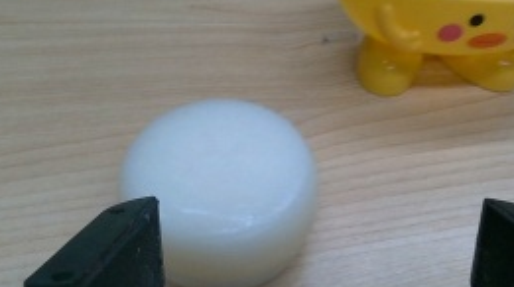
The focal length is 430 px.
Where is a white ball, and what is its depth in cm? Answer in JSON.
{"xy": [221, 162], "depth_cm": 13.6}
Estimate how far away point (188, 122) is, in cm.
14.5
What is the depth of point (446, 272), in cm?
15.9
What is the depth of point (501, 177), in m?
0.188
